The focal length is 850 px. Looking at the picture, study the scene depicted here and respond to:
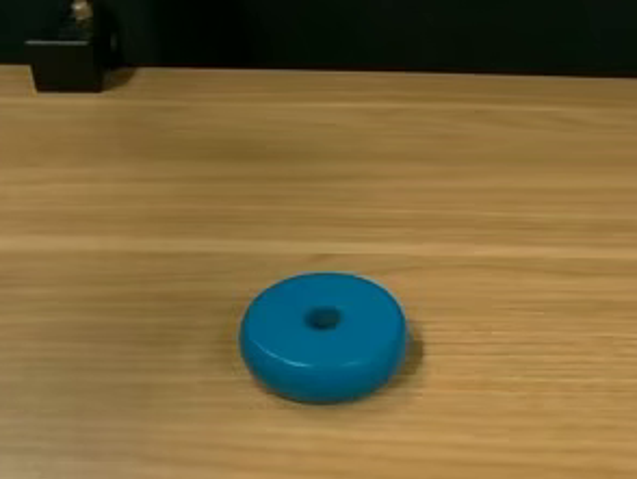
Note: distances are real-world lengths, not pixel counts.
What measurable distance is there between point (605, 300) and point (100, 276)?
0.236 meters

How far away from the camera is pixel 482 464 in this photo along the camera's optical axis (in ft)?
0.971

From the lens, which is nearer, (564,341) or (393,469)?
(393,469)

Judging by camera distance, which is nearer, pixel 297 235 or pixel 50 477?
pixel 50 477

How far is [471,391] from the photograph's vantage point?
330mm

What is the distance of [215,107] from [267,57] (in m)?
0.204

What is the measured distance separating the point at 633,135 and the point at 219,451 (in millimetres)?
349

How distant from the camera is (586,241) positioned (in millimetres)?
419

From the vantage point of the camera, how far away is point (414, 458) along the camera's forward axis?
30.0 centimetres

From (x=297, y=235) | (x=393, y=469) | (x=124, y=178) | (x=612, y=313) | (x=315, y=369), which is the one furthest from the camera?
(x=124, y=178)

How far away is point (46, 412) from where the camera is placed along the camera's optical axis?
1.078ft

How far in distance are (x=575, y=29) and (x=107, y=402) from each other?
21.42 inches

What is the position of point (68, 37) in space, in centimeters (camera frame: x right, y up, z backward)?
(-16.6, 13.4, -59.0)

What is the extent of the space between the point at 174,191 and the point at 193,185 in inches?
0.46

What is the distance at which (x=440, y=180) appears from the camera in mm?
477

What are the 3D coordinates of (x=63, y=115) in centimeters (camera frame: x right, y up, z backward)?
(-16.2, 7.8, -56.3)

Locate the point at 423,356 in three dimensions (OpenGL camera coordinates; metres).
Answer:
(0.044, -0.049, -0.348)

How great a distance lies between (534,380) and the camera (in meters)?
0.333

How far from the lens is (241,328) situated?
0.341m

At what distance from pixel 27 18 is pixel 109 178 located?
340 mm

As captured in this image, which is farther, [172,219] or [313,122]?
[313,122]

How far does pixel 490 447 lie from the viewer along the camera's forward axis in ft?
0.995

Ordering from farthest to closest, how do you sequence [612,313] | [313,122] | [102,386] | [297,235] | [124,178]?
[313,122] > [124,178] > [297,235] > [612,313] > [102,386]
